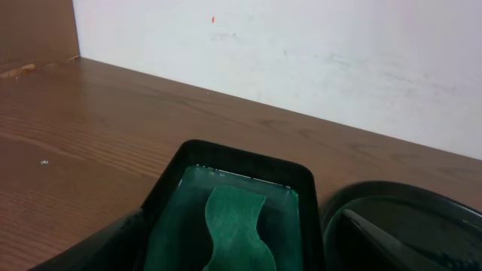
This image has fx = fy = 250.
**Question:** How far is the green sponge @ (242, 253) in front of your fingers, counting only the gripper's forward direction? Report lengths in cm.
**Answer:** 8.8 centimetres more.

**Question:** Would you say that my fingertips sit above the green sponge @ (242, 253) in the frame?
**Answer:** Yes.

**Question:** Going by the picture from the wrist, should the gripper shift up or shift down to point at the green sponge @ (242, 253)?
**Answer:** It has to go down to point at the green sponge @ (242, 253).

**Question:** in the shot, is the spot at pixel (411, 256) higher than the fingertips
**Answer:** No.

